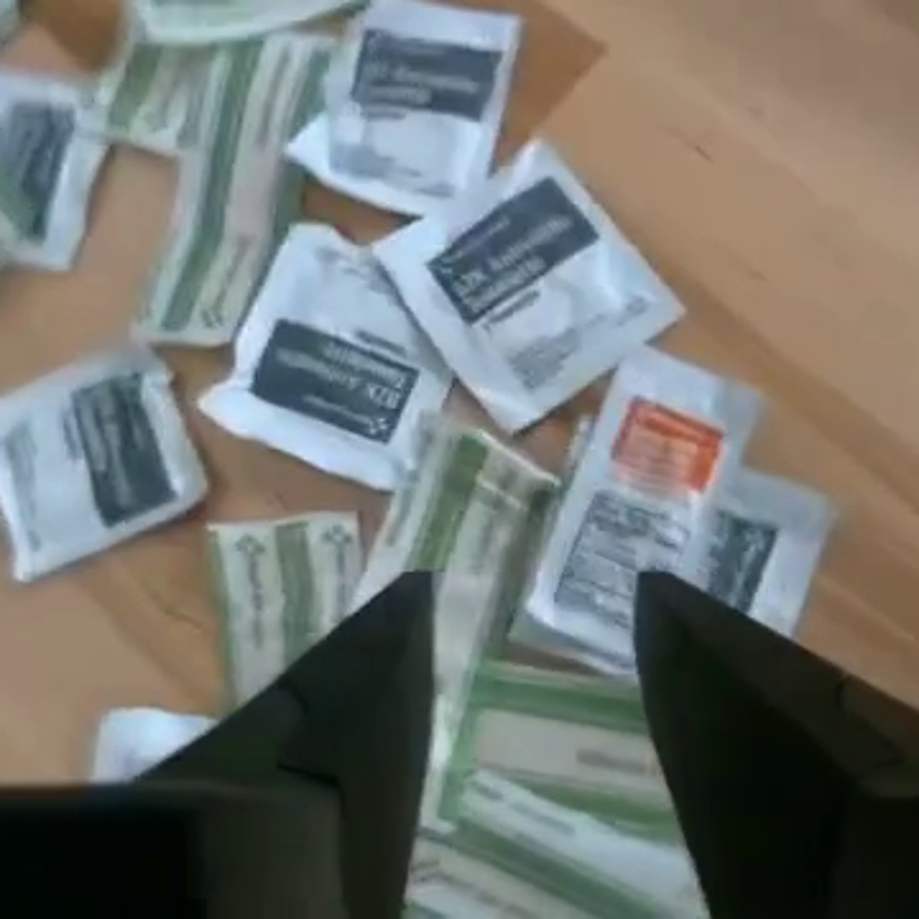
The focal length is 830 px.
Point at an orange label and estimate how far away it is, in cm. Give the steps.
Pixel: (670, 448)
Edge pixels: (623, 431), (712, 468)
Size in the image = √((712 − 623)² + (468 − 431)²) = 96 px
Real size ≈ 2.0 cm
Distance from the camera = focal length × real size ÷ size in the image = 830 × 2.0 ÷ 96 = 17.3 cm
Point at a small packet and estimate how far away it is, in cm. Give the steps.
Pixel: (539, 302)
Edge pixels: (439, 346), (608, 222)
Size in the image = √((608 − 439)² + (346 − 222)²) = 210 px
Real size ≈ 4.9 cm
Distance from the camera = focal length × real size ÷ size in the image = 830 × 4.9 ÷ 210 = 19.4 cm
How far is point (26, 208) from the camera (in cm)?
21.7
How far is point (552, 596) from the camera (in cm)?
17.5
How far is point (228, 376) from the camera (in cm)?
19.8
